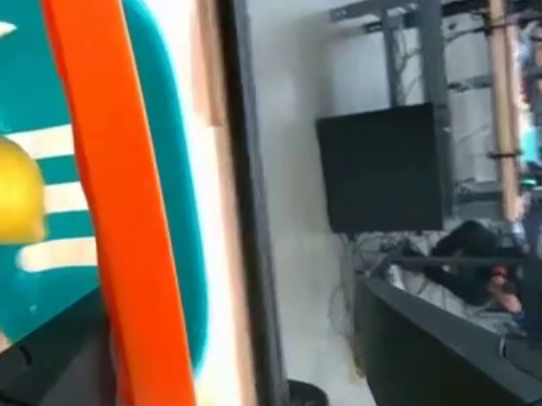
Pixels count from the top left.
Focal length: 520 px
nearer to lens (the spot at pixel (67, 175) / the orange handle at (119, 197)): orange handle at (119, 197)
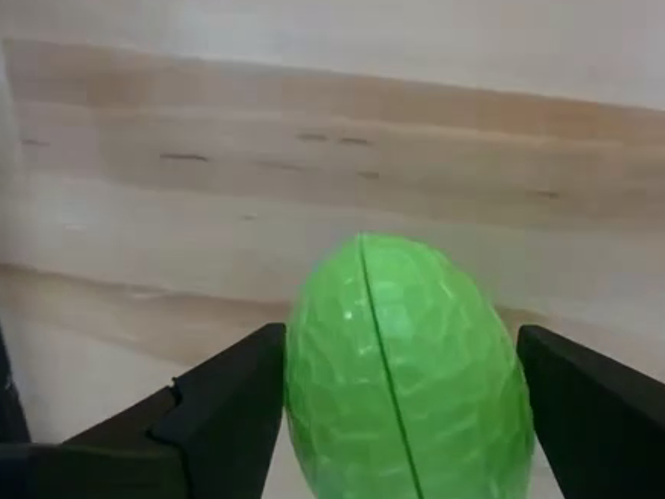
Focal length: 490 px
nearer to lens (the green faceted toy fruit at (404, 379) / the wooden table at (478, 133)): green faceted toy fruit
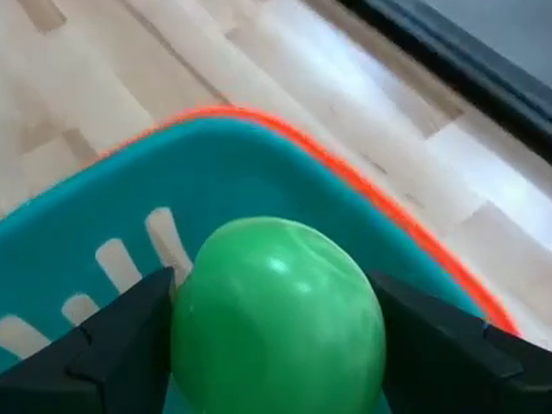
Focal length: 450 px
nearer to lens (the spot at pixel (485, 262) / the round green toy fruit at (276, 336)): round green toy fruit at (276, 336)
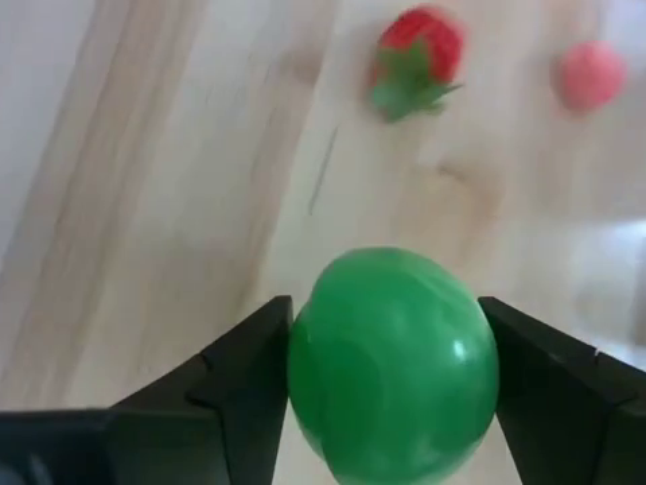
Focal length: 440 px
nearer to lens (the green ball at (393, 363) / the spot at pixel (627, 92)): green ball at (393, 363)
